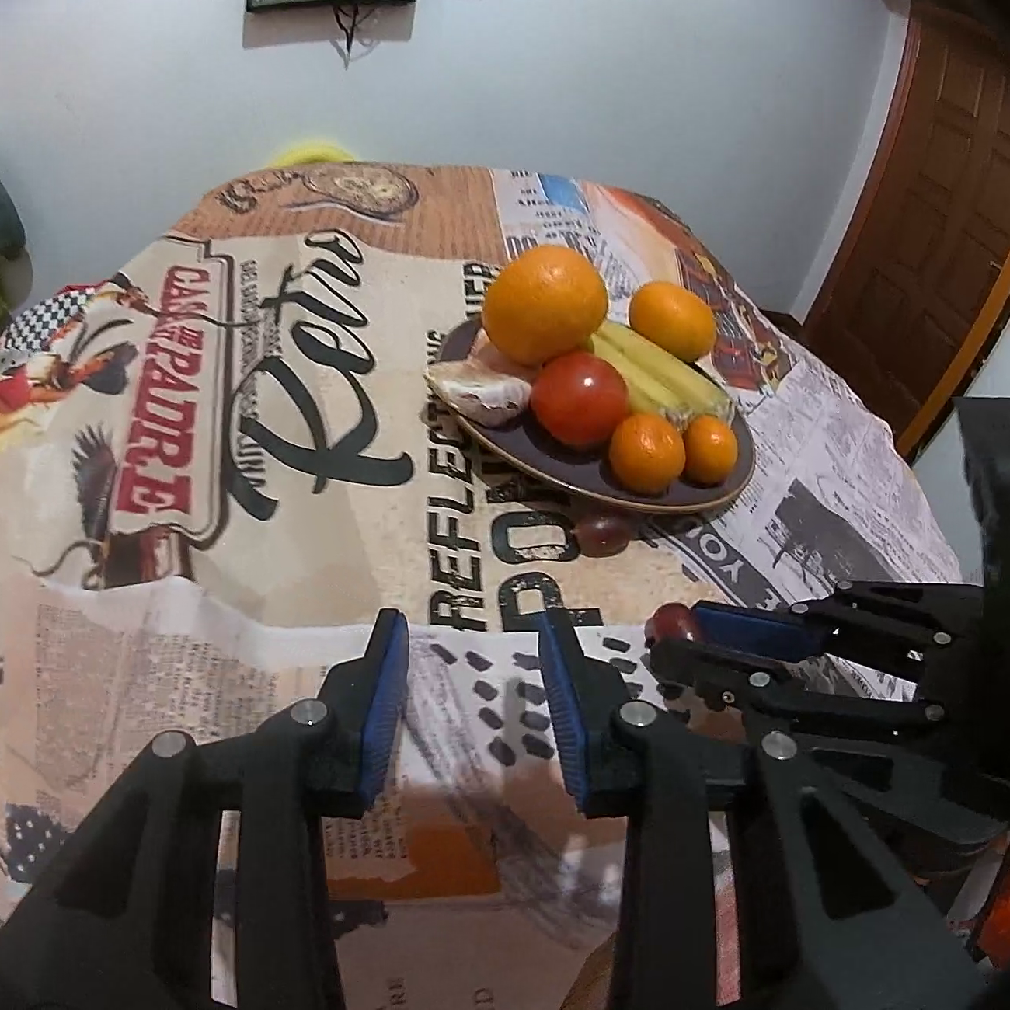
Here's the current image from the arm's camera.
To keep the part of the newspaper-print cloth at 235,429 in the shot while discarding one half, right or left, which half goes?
right
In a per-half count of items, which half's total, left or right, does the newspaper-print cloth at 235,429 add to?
left
